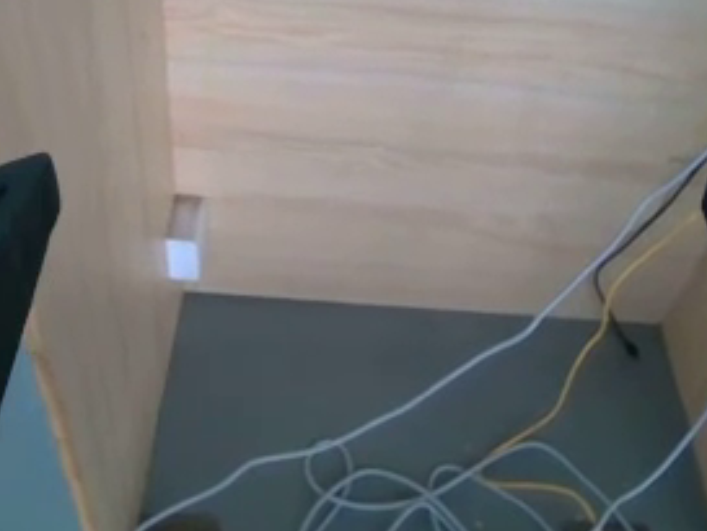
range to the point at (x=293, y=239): 120.2 centimeters.
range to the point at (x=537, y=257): 122.8 centimeters.
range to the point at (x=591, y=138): 106.8 centimeters.
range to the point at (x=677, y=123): 105.0 centimeters.
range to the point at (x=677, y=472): 118.9 centimeters.
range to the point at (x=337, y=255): 122.6 centimeters.
